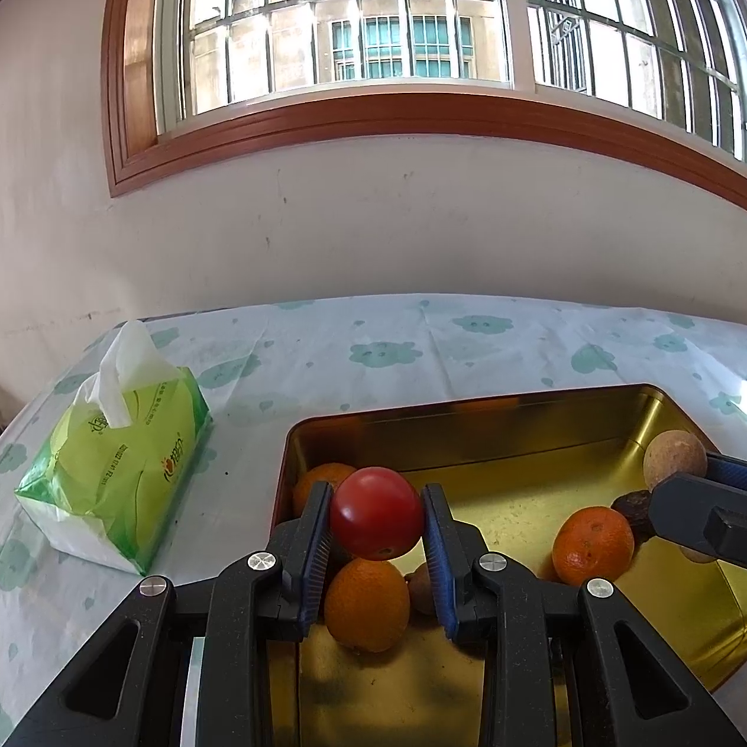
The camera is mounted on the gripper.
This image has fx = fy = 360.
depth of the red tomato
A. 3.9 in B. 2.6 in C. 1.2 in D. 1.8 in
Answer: A
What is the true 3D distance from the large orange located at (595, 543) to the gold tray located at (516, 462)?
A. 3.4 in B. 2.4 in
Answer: A
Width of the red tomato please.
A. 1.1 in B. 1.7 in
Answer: A
